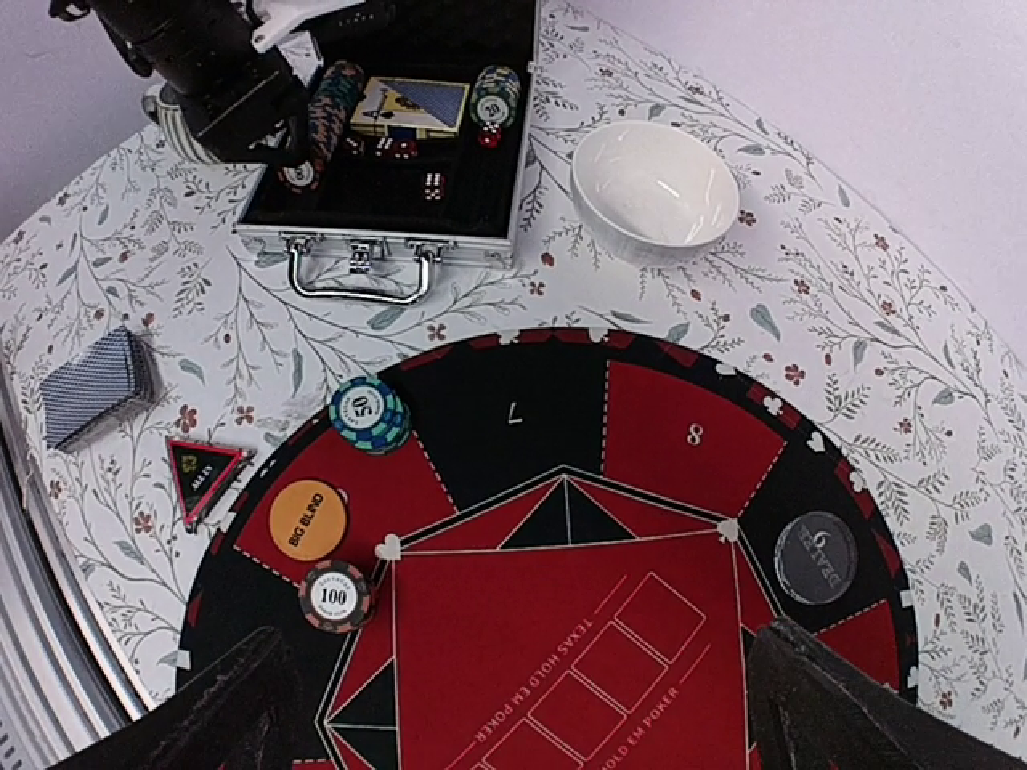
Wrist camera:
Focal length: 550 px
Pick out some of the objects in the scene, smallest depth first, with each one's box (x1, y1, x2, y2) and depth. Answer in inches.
- black triangular all-in button: [332, 728, 400, 770], 9.9 in
- black triangular all-in button: [331, 663, 396, 728], 10.3 in
- poker chip: [298, 560, 374, 634], 10.4 in
- poker chip: [773, 512, 857, 605], 11.7 in
- orange big blind button: [270, 480, 348, 561], 11.7 in
- black triangular all-in button: [168, 440, 249, 531], 11.8 in
- round poker mat: [178, 329, 918, 770], 12.0 in
- deck of cards: [42, 327, 156, 452], 12.1 in
- black triangular all-in button: [501, 480, 570, 550], 12.1 in
- black triangular all-in button: [568, 484, 634, 545], 12.2 in
- poker chip: [329, 375, 411, 456], 12.3 in
- silver poker case: [236, 0, 539, 305], 13.9 in
- white bowl: [571, 120, 740, 266], 15.0 in
- red die: [424, 172, 446, 202], 15.1 in
- red die: [392, 140, 419, 159], 15.7 in
- poker chip: [470, 66, 522, 128], 15.8 in
- deck of cards: [351, 77, 469, 140], 16.0 in
- red die: [478, 124, 502, 149], 16.1 in

